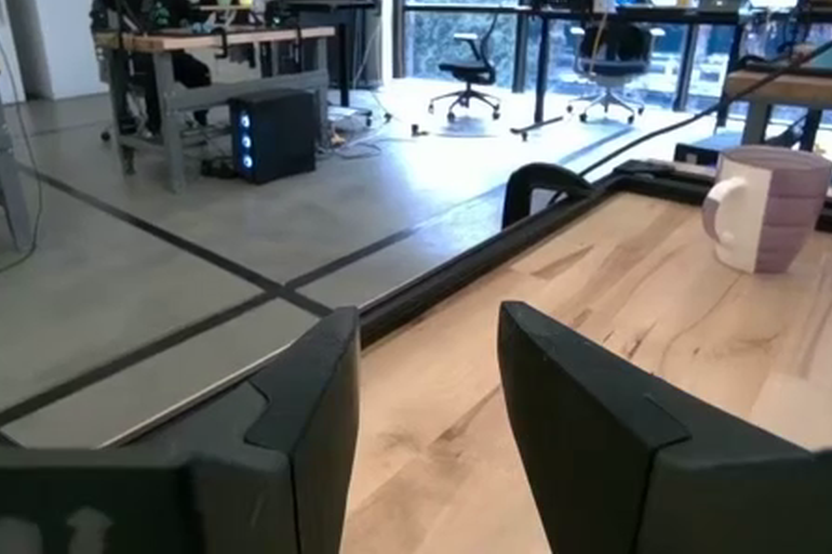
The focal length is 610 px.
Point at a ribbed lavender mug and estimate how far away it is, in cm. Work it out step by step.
Pixel: (764, 203)
Endpoints: (741, 270), (782, 148)
Size in the image = √((782 − 741)² + (270 − 148)²) = 129 px
Actual size ≈ 11.8 cm
Distance from the camera = focal length × actual size / size in the image = 610 × 11.8 / 129 = 55.8 cm
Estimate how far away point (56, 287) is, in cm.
229.4
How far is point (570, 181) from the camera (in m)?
0.699
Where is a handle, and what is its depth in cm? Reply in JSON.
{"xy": [726, 188], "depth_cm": 52.6}
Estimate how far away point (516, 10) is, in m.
4.289
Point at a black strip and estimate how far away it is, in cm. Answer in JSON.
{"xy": [172, 238], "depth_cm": 270.3}
